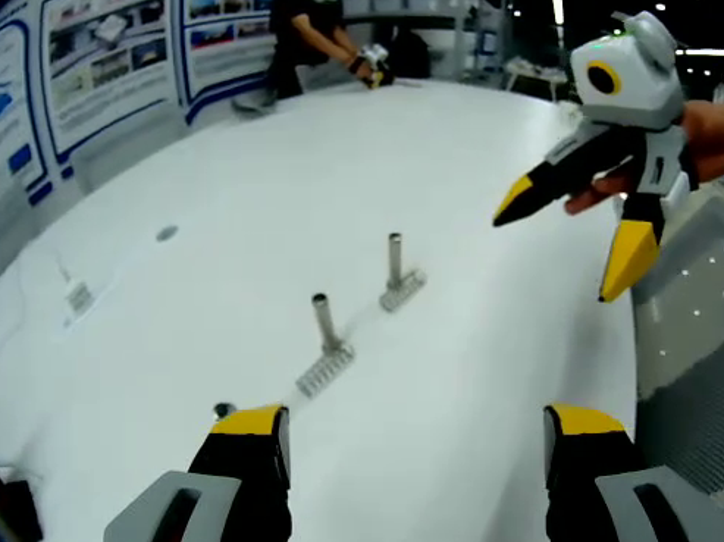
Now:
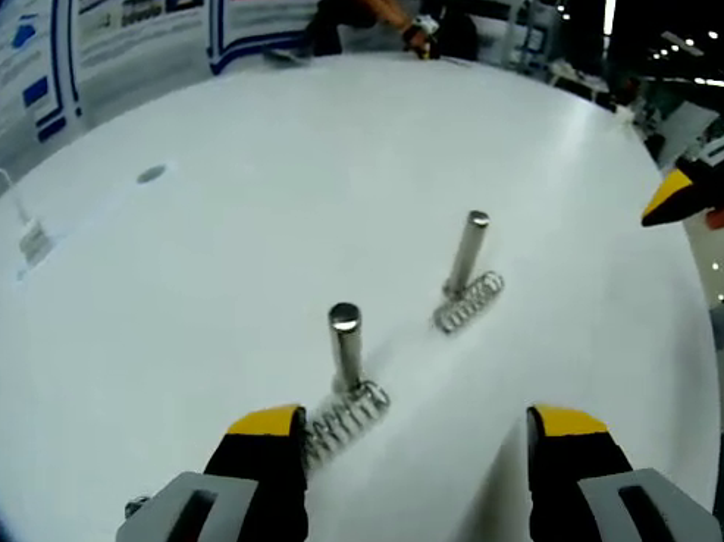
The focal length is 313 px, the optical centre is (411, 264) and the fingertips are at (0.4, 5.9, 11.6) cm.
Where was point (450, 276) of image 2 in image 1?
[388, 276]
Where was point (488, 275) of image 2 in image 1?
[415, 271]
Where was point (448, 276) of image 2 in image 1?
[388, 276]
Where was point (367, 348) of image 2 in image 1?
[340, 325]
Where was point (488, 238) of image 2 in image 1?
[404, 249]
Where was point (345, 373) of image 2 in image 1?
[327, 338]
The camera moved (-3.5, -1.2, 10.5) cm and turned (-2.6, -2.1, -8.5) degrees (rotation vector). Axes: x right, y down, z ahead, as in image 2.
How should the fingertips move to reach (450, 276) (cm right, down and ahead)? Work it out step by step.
Same point in image 1: (388, 276)
Lens distortion: small
Corrected for the turn = (388, 276) rotated by (2.6, 2.1, 8.5) degrees = (399, 259)
Parallax in x = 399 − 450 = -51 px
Pixels from centre = 399 − 411 = -12 px
Depth = (focal length × move right − pixels from centre × move ahead) ÷ parallax = (313 × (-3.5) − (-12) × 10.5) ÷ (-51) = (-1095.5 − (-126)) ÷ (-51) = -969.5 ÷ (-51) = 19.0 cm
Right of the camera = (x − centre x) × depth ÷ focal length = (450 − 411) × 19.0 ÷ 313 = 2.4 cm
Down from the camera = (y − centre y) × depth ÷ focal length = (276 − 264) × 19.0 ÷ 313 = 0.7 cm
From the fingertips = (right, down, depth) − fingertips = (2.4, 0.7, 19.0) − (0.4, 5.9, 11.6) = (2.0, -5.2, 7.4) cm
Between the fingers? no
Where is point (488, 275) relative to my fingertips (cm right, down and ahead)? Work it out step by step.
Same point in image 1: (415, 271)
Lens distortion: small
Corrected for the turn = (415, 271) rotated by (2.6, 2.1, 8.5) degrees = (426, 258)
Parallax in x = 426 − 488 = -62 px
Pixels from centre = 426 − 411 = 15 px
Depth = (focal length × move right − pixels from centre × move ahead) ÷ parallax = (313 × (-3.5) − 15 × 10.5) ÷ (-62) = (-1095.5 − 157.5) ÷ (-62) = -1253 ÷ (-62) = 20.2 cm
Right of the camera = (x − centre x) × depth ÷ focal length = (488 − 411) × 20.2 ÷ 313 = 5.0 cm
Down from the camera = (y − centre y) × depth ÷ focal length = (275 − 264) × 20.2 ÷ 313 = 0.7 cm
From the fingertips = (right, down, depth) − fingertips = (5.0, 0.7, 20.2) − (0.4, 5.9, 11.6) = (4.6, -5.2, 8.6) cm
Between the fingers? no
